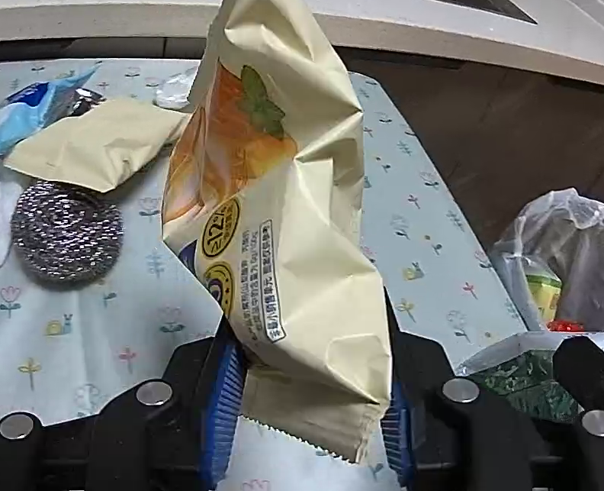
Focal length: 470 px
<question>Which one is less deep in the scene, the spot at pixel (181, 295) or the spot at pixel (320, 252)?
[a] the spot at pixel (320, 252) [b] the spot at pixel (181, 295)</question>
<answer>[a]</answer>
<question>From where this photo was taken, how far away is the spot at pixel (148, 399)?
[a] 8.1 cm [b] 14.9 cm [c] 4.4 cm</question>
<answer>[a]</answer>
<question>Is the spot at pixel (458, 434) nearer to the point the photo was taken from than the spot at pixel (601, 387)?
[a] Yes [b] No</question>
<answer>[a]</answer>
